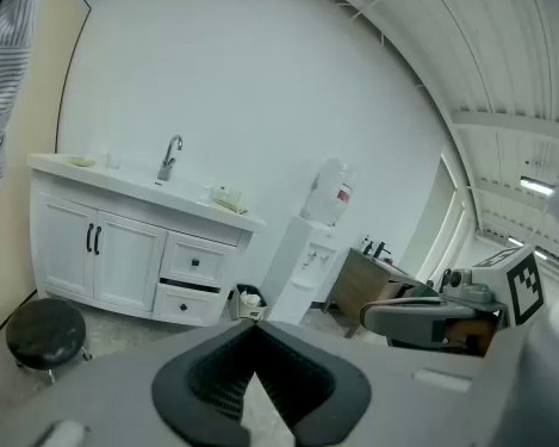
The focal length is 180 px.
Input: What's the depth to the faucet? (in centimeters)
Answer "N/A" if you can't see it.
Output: 88.0
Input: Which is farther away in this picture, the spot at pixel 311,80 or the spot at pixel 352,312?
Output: spot at pixel 352,312
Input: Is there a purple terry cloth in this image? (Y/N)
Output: N
